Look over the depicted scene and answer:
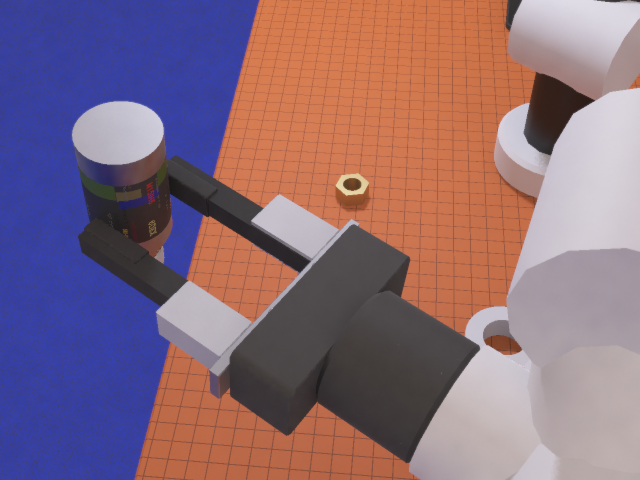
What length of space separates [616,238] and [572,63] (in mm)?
406

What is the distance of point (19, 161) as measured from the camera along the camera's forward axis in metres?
1.950

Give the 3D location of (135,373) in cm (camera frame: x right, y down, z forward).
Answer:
(-32.8, 23.7, 156.6)

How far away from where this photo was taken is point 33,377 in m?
1.563

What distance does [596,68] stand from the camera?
2.165 feet

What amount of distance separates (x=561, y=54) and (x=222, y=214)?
345 millimetres

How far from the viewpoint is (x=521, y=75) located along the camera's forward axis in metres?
0.890

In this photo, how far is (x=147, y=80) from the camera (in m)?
2.143

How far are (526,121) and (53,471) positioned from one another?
3.380ft

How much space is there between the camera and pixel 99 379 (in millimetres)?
1558

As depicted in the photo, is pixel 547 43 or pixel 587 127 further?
pixel 547 43

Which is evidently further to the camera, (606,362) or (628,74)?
(628,74)

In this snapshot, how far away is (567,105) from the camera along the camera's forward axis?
0.713 metres

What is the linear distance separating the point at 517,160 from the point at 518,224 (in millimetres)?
55

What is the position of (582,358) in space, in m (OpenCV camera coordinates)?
(0.101, 0.045, 0.338)

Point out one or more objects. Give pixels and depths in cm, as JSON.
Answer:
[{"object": "bottle", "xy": [125, 171], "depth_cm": 41.3}]

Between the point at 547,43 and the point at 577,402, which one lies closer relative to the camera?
the point at 577,402

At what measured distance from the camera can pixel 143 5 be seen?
2.367 meters
